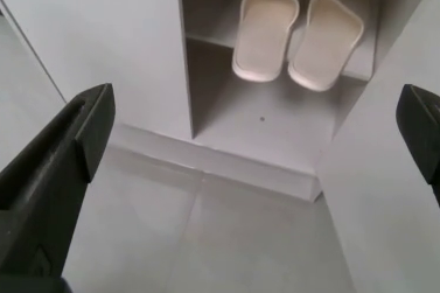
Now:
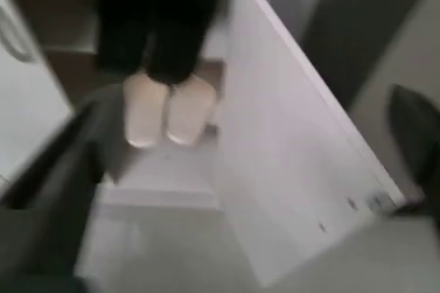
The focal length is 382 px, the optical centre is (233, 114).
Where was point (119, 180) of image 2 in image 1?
[200, 131]
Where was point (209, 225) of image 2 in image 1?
[293, 218]
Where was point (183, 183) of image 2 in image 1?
[278, 154]
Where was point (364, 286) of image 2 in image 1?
out of view
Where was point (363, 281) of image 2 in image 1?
out of view
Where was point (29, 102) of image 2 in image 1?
out of view
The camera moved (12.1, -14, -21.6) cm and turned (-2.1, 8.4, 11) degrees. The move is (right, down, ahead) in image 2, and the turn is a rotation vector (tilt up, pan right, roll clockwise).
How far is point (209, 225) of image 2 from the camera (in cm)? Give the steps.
In image 1: (293, 218)
Lens distortion: small
Without the rotation = (293, 218) rotated by (2.1, -8.4, -11) degrees = (253, 194)
Disparity in x = 253 - 209 = 44 px
Pixels from centre = 253 - 233 = 20 px
Depth = (focal length * move right - pixels from centre * move ahead) / disparity = (382 * 12.1 - 20 * (-21.6)) / 44 = (4622.2 - (-432)) / 44 = 5054.2 / 44 = 114.9 cm
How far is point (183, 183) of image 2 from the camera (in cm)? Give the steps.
In image 1: (278, 154)
Lens distortion: small
Without the rotation = (278, 154) rotated by (2.1, -8.4, -11) degrees = (227, 136)
Disparity in y = 136 - 183 = -47 px
Pixels from centre = 136 - 114 = 22 px
Depth = (focal length * move down - pixels from centre * move ahead) / disparity = (382 * (-14) - 22 * (-21.6)) / (-47) = (-5348 - (-475.2)) / (-47) = -4872.8 / (-47) = 103.7 cm
